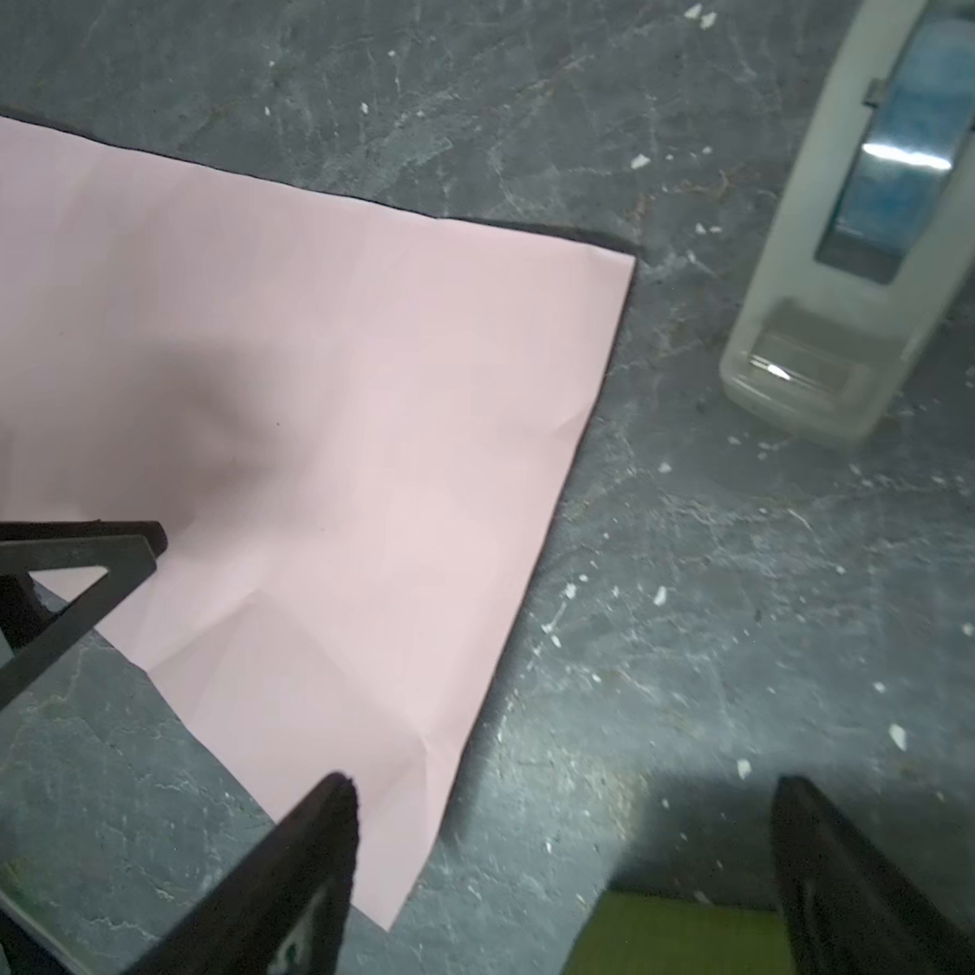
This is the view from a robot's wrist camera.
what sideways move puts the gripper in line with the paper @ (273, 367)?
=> Probably 15.4 cm to the left.
